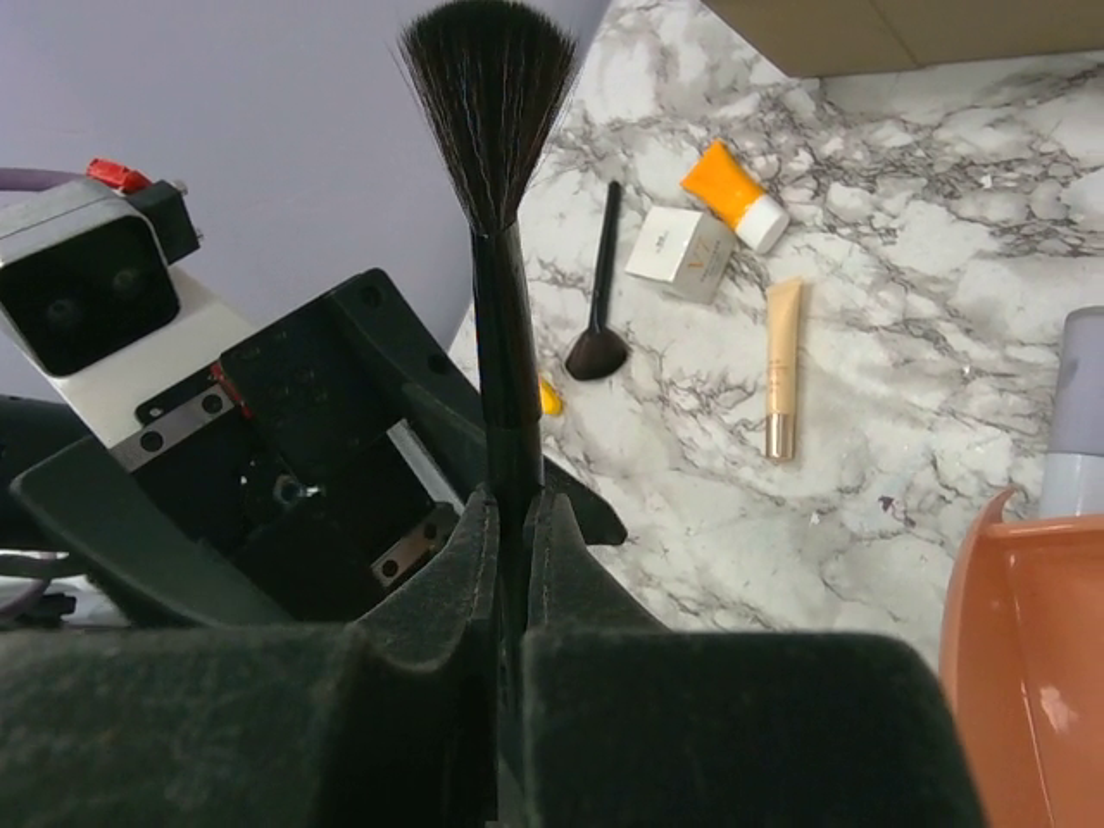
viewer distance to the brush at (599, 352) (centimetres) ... 59.2
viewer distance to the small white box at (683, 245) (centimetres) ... 49.3
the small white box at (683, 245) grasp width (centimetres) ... 6.9
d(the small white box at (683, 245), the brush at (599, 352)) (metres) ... 0.133
